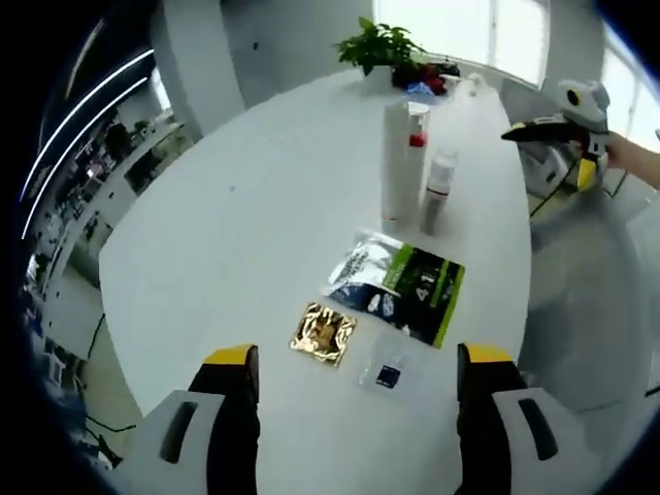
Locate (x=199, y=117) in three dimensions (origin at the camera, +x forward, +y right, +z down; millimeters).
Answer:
(1623, -1691, -1530)

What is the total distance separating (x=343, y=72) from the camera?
1182 millimetres

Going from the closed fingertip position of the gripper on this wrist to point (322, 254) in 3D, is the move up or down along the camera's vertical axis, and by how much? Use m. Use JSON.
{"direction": "up", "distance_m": 0.050}

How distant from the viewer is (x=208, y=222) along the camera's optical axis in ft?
1.226

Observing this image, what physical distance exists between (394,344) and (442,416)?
4.14 inches

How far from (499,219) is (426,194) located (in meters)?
0.178

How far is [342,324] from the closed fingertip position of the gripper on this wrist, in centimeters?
12.7

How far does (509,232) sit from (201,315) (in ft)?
1.678

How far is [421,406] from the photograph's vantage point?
18.4 centimetres

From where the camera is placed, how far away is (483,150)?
0.447 m

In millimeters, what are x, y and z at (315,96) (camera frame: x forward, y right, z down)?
(797, -164, -720)

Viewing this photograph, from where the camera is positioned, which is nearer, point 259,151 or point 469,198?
point 469,198

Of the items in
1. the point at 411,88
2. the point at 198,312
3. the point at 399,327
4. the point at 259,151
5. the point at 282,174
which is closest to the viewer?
the point at 399,327

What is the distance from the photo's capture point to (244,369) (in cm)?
7.8

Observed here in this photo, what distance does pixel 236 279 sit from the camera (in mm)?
293

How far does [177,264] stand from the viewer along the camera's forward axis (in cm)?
32.1

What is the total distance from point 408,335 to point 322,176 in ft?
1.067

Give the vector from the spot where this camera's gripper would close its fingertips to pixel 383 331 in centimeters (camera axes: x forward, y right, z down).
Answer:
(11.4, 3.9, 3.8)

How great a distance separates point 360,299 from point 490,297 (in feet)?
0.573

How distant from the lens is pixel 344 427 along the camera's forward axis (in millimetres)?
179

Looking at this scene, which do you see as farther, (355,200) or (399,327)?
(355,200)

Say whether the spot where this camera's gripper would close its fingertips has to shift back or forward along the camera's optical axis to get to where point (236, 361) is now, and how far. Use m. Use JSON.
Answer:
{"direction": "back", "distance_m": 0.042}

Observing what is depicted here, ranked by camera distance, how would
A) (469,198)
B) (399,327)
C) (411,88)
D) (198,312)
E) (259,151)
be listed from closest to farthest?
(399,327), (198,312), (469,198), (259,151), (411,88)

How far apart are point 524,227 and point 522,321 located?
0.181 metres

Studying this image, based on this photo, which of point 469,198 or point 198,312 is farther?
point 469,198

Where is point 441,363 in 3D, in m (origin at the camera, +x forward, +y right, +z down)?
(0.209, 0.102, 0.123)

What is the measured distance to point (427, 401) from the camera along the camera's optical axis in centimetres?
18.7
